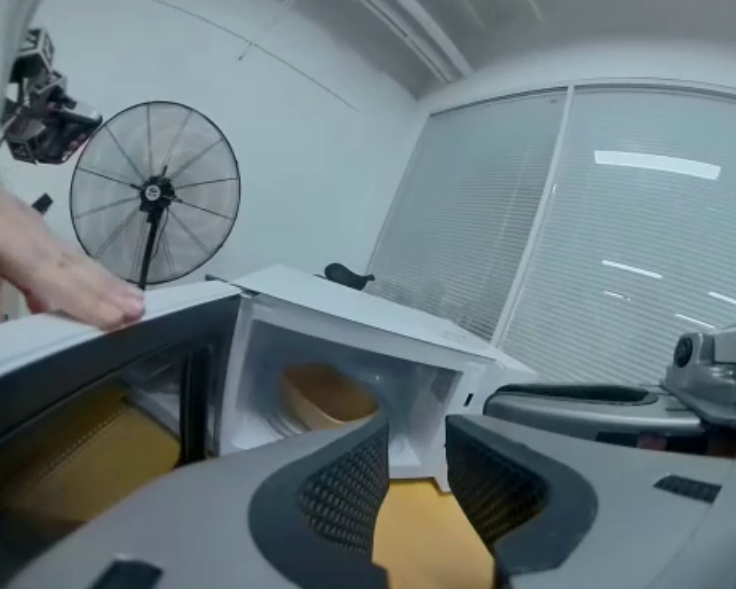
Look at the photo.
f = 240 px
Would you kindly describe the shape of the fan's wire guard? The fan's wire guard is round.
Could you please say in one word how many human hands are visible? One
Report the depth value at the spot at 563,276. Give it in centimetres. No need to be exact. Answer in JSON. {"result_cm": 74}
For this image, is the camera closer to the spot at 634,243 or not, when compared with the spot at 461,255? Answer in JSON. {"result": true}
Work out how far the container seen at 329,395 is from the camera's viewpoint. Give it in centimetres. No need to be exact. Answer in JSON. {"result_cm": 42}
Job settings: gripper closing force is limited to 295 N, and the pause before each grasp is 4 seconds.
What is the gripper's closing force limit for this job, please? 295 N
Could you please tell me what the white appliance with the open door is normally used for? It is a microwave oven, normally used for heating or cooking food.
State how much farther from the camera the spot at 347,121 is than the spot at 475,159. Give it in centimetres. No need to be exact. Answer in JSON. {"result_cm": 36}
